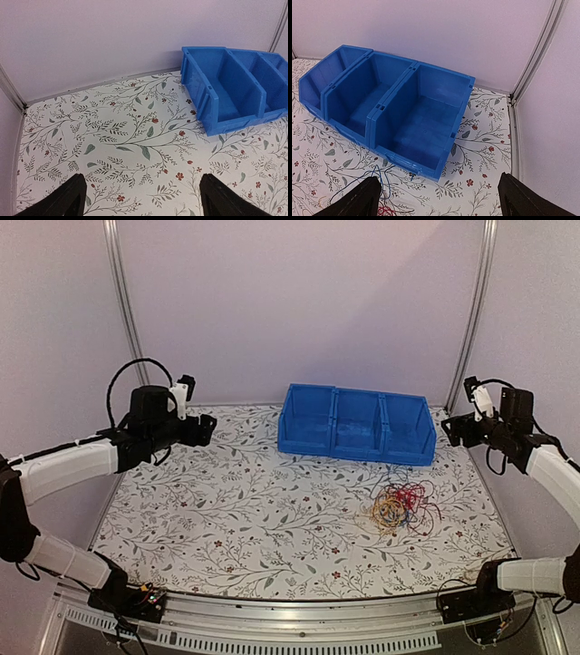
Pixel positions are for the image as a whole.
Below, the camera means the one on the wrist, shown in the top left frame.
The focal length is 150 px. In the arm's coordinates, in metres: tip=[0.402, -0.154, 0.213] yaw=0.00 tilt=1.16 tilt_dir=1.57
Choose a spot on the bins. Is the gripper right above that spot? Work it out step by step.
Bins: at (225, 89)
Going straight down, the gripper lands at: (142, 204)
Gap right in the picture ≈ 0.262 m
Gap up in the picture ≈ 0.302 m
Picture right, in the arm's axes = (cos(yaw), sin(yaw)) = (cos(0.00), sin(0.00)) = (1.000, 0.000)
Picture up, in the arm's axes = (-sin(yaw), cos(yaw)) = (0.000, 1.000)
Move = gap right · picture right + gap up · picture up = 0.262 · (1.000, 0.000) + 0.302 · (0.000, 1.000) = (0.262, 0.302) m
Target = tip + move = (0.402, -0.154) + (0.262, 0.302) = (0.664, 0.148) m
Distance to move = √(0.262² + 0.302²) = 0.400 m
Lined up (within 0.02 m)? 0.400 ≥ 0.02, so no
